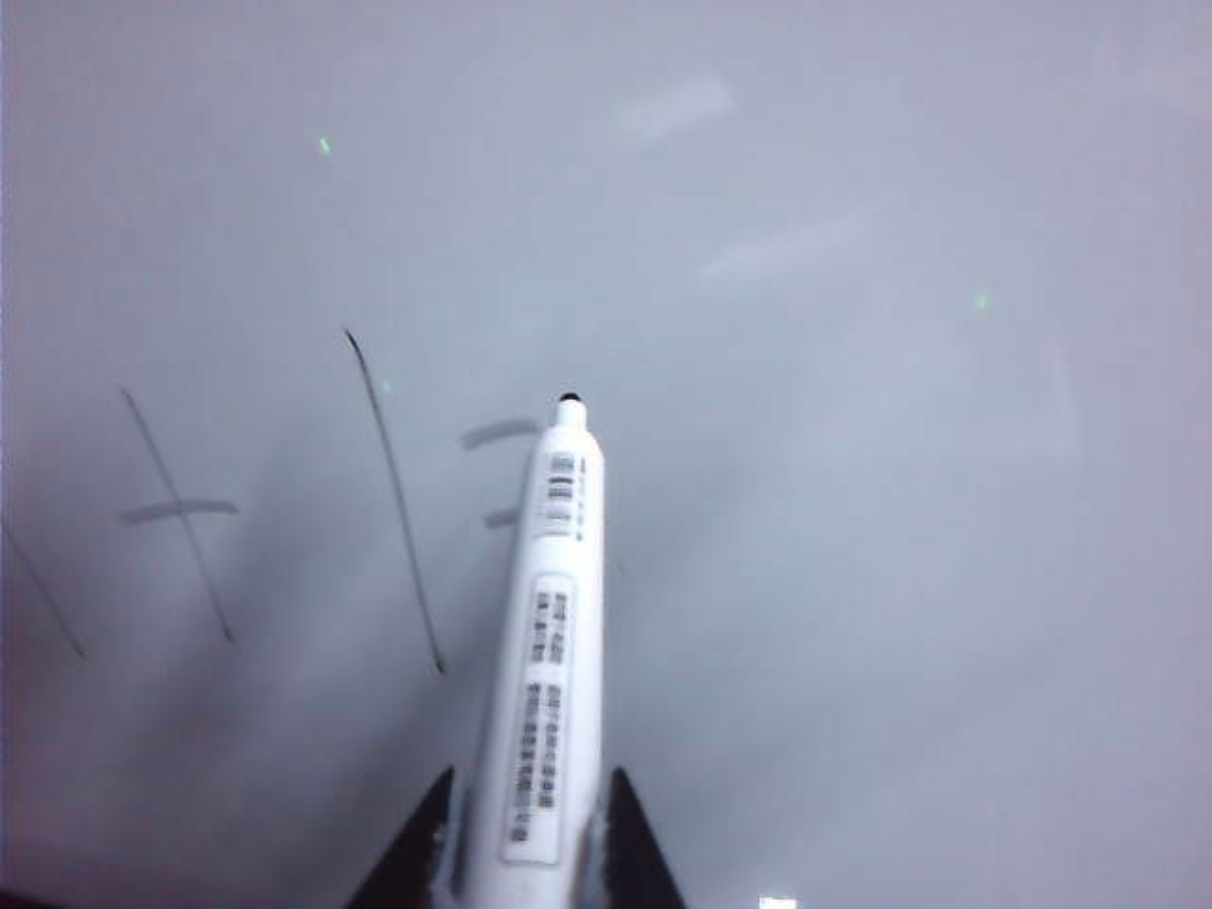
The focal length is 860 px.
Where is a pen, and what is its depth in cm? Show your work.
Position in the image: (546, 661)
Edges: (499, 648), (602, 667)
Size in the image = sqrt((602 - 499)**2 + (667 - 648)**2) = 105 px
True size ~ 1.3 cm
Depth = focal length * true size / size in the image = 860 * 1.3 / 105 = 10.6 cm
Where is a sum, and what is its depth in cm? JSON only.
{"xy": [184, 508], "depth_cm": 31.3}
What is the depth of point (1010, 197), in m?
0.173
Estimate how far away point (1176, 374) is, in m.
0.175
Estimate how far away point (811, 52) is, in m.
0.176
